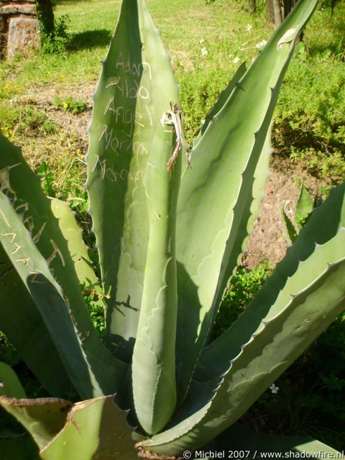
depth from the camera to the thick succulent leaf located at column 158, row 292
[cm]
222.4 cm
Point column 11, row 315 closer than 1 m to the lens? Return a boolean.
False
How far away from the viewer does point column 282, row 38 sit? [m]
2.301 m
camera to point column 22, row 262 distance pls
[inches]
88.9 in
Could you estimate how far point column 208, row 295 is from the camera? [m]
2.469 m
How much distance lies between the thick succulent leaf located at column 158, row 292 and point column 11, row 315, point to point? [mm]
558 mm
